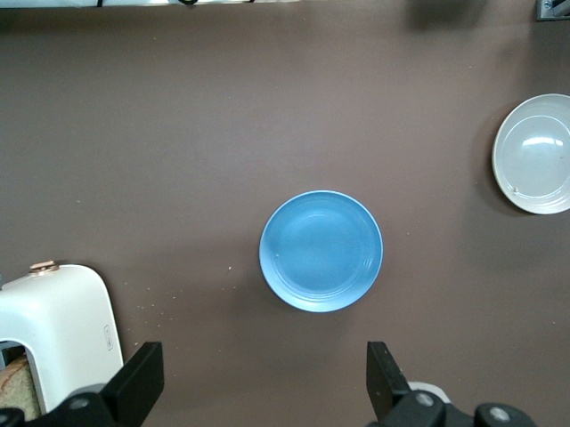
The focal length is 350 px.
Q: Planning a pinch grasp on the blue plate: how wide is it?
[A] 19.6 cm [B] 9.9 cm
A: A
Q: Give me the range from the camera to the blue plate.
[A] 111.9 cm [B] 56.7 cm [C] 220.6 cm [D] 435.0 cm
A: B
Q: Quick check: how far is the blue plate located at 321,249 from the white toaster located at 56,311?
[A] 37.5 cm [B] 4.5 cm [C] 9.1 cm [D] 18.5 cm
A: A
